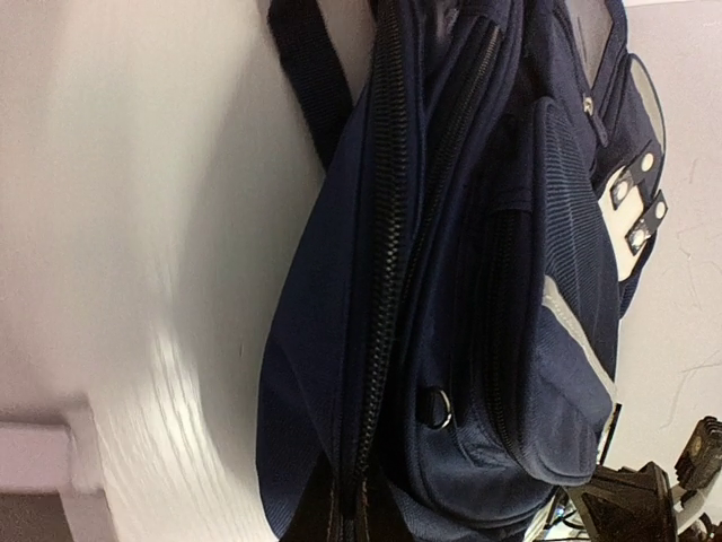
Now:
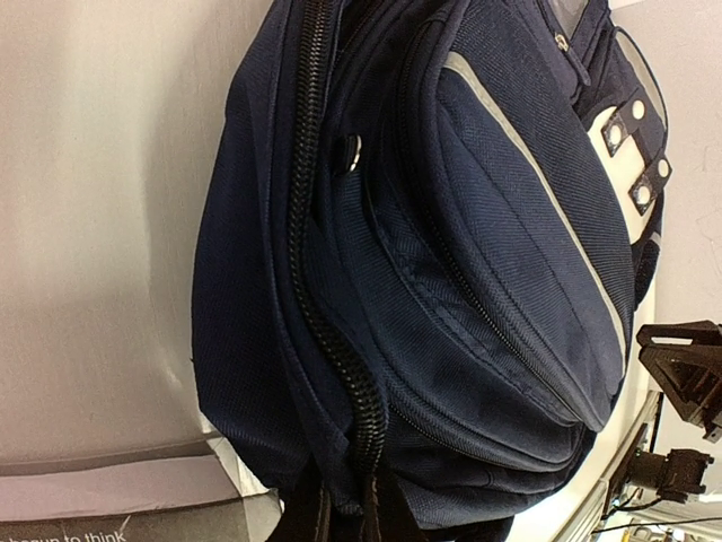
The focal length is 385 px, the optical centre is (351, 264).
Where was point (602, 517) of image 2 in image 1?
[545, 526]
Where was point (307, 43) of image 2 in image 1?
moved
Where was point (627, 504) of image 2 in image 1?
[570, 517]
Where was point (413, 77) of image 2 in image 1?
moved
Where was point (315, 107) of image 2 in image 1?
moved
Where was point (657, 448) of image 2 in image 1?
[609, 461]
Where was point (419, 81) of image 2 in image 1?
moved
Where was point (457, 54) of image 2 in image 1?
moved
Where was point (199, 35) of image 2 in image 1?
out of view
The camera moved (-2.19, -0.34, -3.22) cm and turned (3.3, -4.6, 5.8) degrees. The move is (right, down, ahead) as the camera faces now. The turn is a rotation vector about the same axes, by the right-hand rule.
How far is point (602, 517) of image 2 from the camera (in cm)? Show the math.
Same point in image 1: (545, 526)
Lens distortion: too large to triangulate
Depth: about 42.5 cm
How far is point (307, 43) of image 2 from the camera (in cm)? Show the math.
Same point in image 1: it moved, so can't triangulate
Depth: about 8.5 cm
